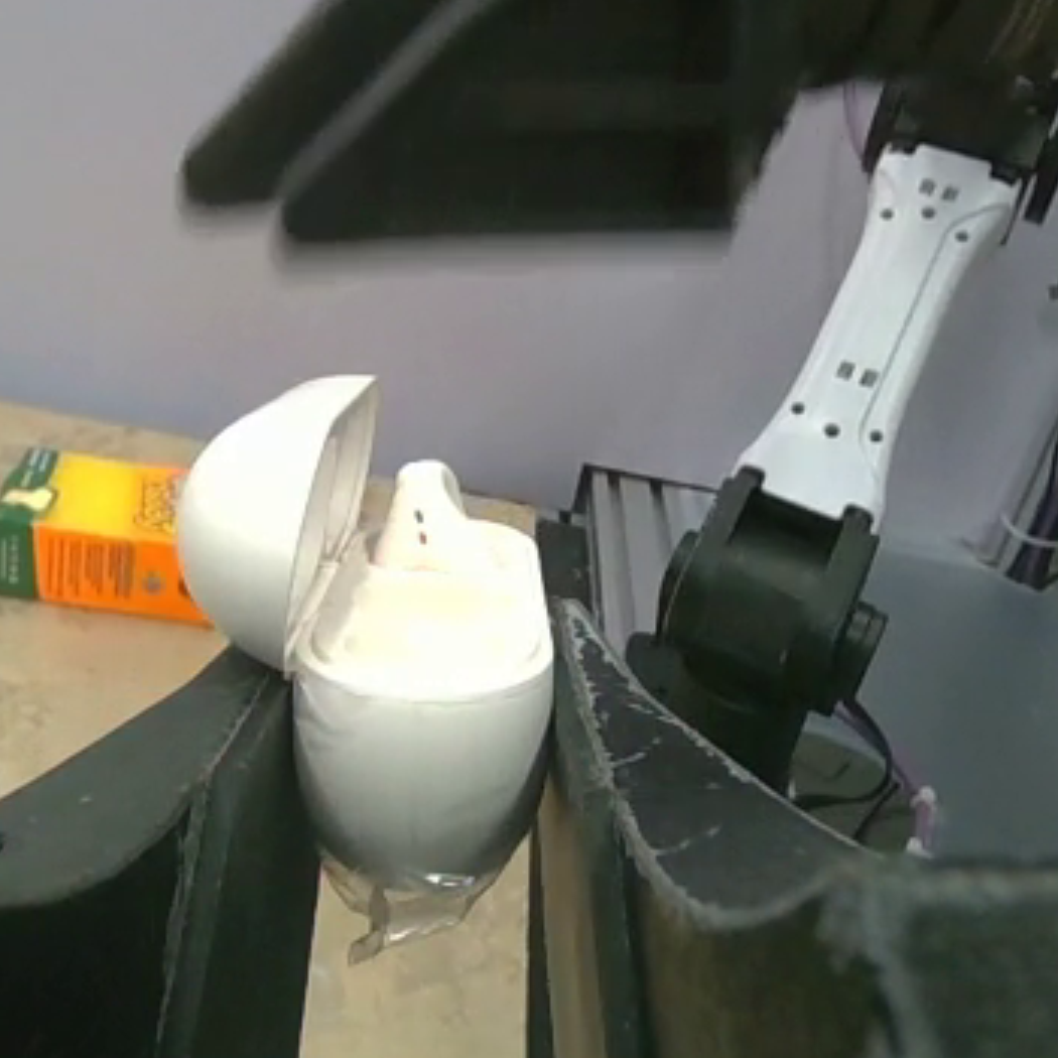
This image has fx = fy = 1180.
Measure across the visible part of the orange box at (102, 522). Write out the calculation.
True size ~ 7.7 cm
Edge pixels: (90, 606), (111, 462)
Apparent size = sqrt((111 - 90)**2 + (606 - 462)**2) = 146 px
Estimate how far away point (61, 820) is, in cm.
8.0
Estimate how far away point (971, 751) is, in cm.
61.4
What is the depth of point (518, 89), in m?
0.195
